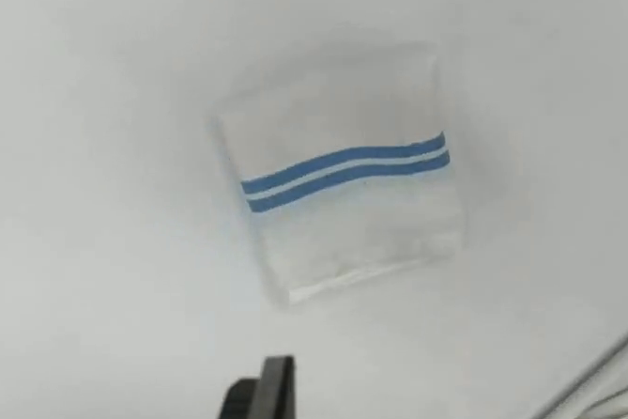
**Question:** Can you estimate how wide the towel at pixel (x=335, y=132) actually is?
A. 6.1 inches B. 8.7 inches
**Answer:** A

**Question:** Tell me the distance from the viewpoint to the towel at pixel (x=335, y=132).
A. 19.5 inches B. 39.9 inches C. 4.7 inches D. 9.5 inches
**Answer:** A

